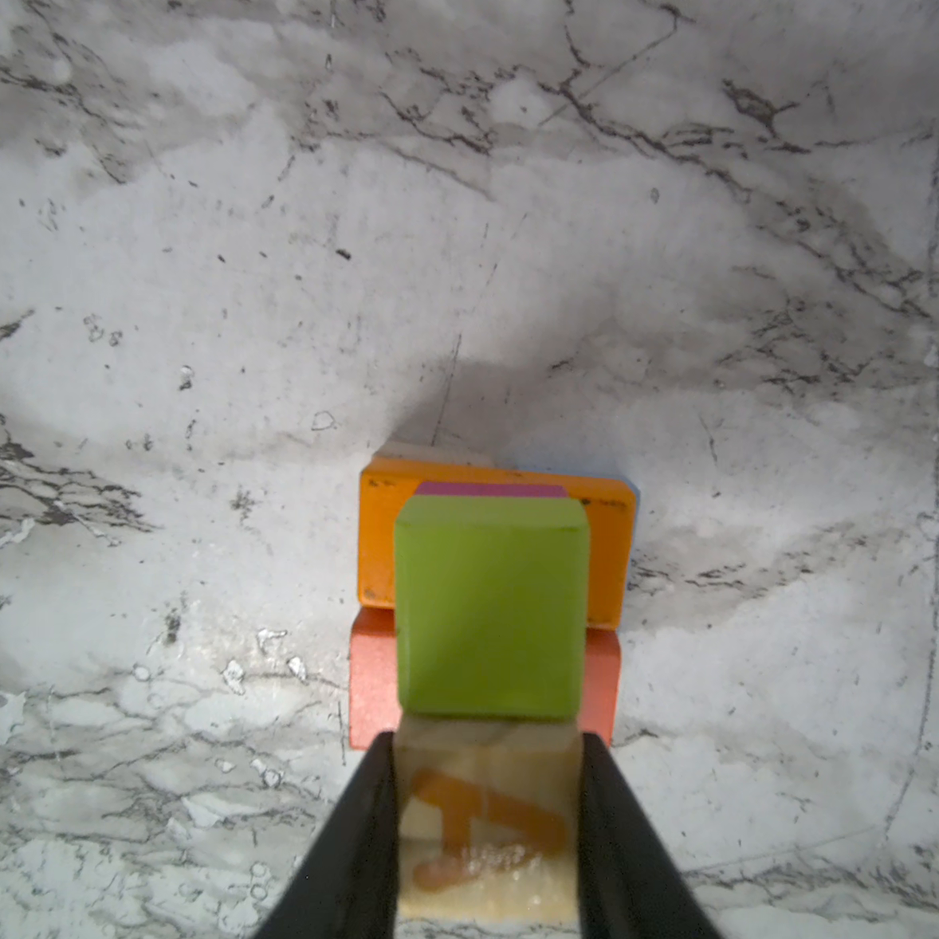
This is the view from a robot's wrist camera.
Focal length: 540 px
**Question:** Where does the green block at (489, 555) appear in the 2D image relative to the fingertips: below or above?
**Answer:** In the 2D image, the green block at (489, 555) is above the fingertips.

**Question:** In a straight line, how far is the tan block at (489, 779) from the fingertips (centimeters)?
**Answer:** The Euclidean distance from the gripper fingertips to the tan block at (489, 779) is 1.3 cm.

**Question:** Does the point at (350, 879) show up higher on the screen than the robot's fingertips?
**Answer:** No.

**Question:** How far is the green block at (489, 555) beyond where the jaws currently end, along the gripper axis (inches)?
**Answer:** The gripper's remaining advance to be level with the green block at (489, 555) is 0.2 in.

